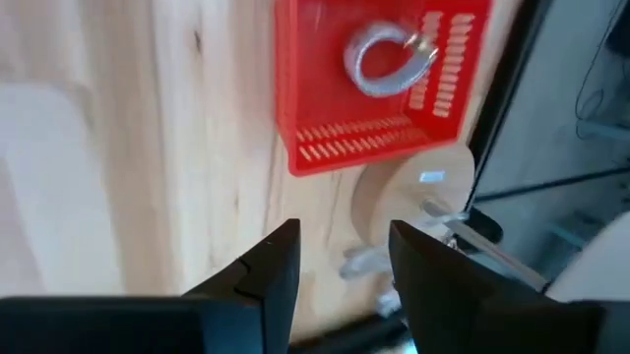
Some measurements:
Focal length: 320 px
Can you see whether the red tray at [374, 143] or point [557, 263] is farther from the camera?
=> Point [557, 263].
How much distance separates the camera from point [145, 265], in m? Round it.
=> About 0.24 m.
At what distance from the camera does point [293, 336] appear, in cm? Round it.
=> About 38 cm.
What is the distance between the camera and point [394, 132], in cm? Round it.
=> About 26 cm.
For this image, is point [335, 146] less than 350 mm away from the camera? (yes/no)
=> Yes.
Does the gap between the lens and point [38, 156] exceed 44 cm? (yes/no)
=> No.
